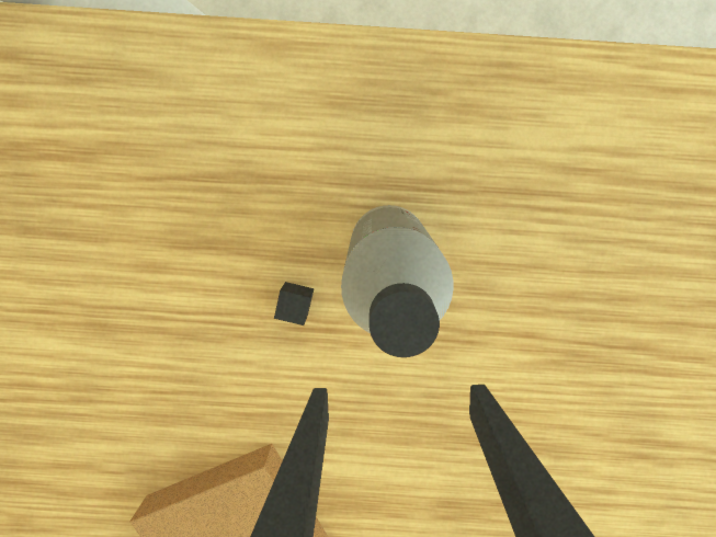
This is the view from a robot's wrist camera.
Less than 10cm between the lens and the surface at [418, 133]? True or false? Answer: false
Tell me how far into the scene the box @ [217, 515] sits, measured from the camera. In centimeters, please. Answer: 39.7cm
For the bottle @ [397, 266] and the surface at [473, 212], which is farther from the camera? Answer: the surface at [473, 212]
70cm: is the cube @ [294, 304] farther than that from the camera? True or false? Answer: false
So how far away from us is the surface at [400, 266] in this picture, in centimeters? Answer: 21.7cm
